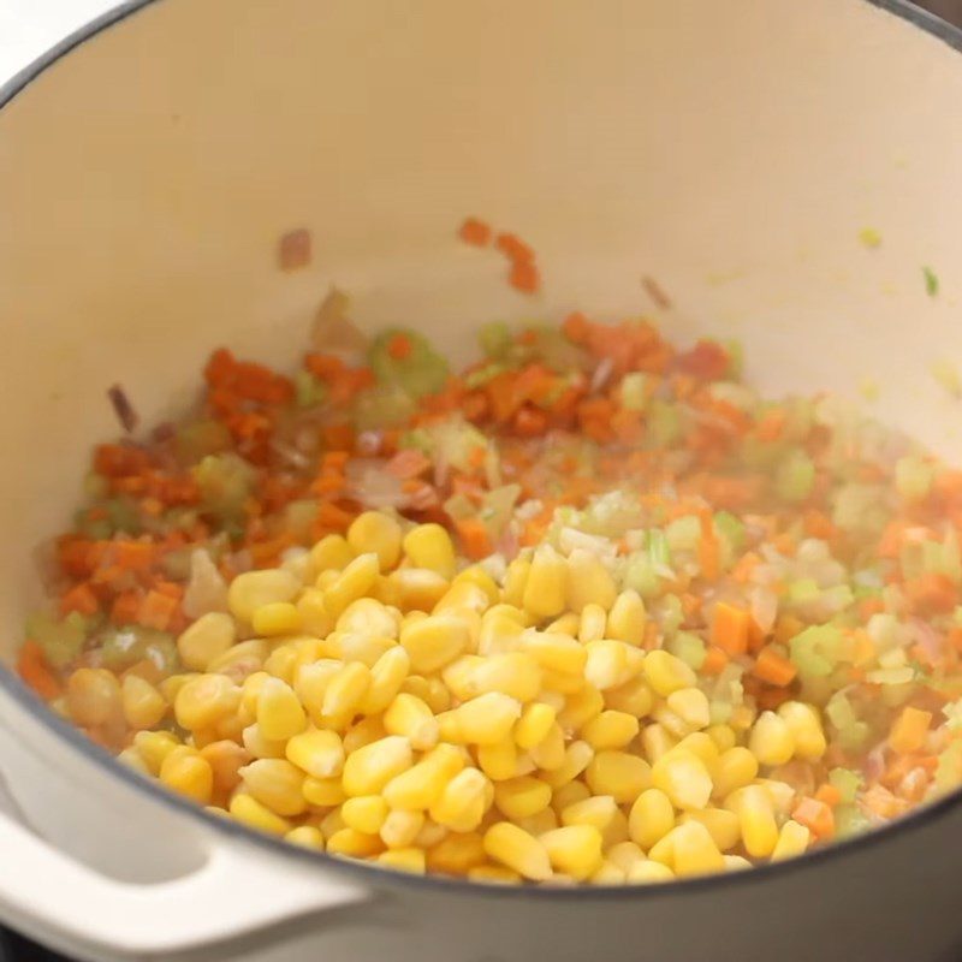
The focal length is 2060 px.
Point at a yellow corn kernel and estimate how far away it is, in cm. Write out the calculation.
Pixel: (425, 779)
Opposite edges: (390, 805), (459, 752)
Size in the image = sqrt((459 - 390)**2 + (805 - 752)**2) = 87 px
Real size ~ 1.1 cm
Depth = focal length * real size / size in the image = 2060 * 1.1 / 87 = 26.0 cm
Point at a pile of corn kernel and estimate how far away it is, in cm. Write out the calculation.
Pixel: (457, 722)
Opposite edges: (72, 674), (818, 758)
Size in the image = sqrt((818 - 72)**2 + (758 - 674)**2) = 751 px
Real size ~ 10.5 cm
Depth = focal length * real size / size in the image = 2060 * 10.5 / 751 = 28.8 cm
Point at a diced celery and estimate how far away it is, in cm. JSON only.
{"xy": [58, 636], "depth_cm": 30.3}
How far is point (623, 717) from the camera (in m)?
0.292
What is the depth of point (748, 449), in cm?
33.6
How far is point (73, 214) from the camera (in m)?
0.307
